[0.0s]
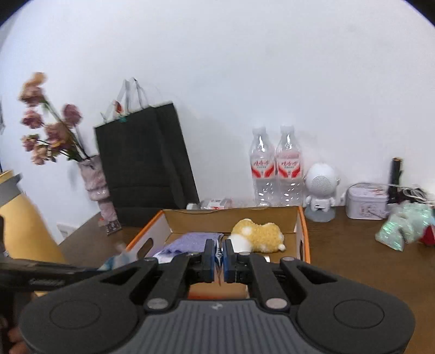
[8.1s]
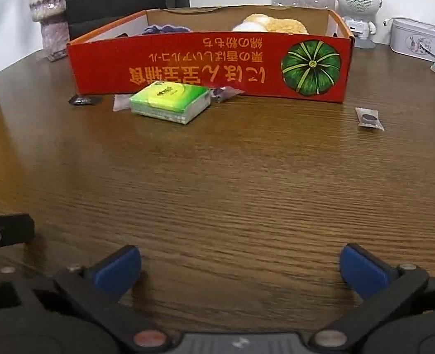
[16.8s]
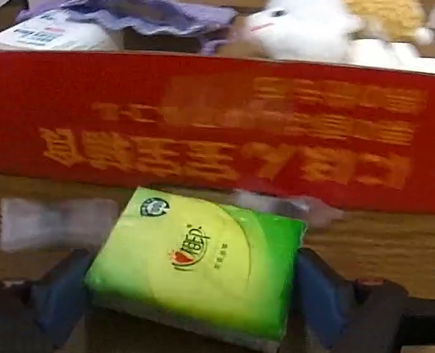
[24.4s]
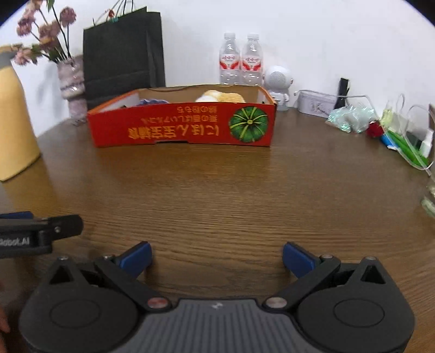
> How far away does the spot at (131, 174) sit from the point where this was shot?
0.243 meters.
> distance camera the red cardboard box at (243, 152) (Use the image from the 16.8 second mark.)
0.178 meters.
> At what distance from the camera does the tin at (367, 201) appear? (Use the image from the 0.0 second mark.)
0.376 meters.
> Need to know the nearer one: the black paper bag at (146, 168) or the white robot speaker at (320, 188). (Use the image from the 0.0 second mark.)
The white robot speaker.
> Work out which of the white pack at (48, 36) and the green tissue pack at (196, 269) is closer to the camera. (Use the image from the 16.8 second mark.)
The green tissue pack.
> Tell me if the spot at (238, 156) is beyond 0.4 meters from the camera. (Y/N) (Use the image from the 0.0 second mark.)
Y.
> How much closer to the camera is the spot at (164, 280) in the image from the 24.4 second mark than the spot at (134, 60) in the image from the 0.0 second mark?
0.323 meters.
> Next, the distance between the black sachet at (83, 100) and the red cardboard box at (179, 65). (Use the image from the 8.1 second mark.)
0.125 meters.
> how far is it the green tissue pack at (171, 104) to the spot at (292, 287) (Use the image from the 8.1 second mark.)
0.186 meters.
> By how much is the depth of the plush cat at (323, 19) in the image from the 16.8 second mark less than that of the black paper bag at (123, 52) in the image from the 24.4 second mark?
0.163 meters.
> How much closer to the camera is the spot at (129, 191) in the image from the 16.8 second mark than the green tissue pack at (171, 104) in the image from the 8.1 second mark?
0.062 meters.
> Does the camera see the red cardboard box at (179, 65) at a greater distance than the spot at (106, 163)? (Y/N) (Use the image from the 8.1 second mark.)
Y.
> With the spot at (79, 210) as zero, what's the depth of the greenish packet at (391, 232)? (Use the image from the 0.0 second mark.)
-0.580 meters.
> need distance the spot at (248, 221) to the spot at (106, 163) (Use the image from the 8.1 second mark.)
0.125 meters.
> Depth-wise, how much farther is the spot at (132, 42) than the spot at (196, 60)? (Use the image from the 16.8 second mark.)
0.105 meters.
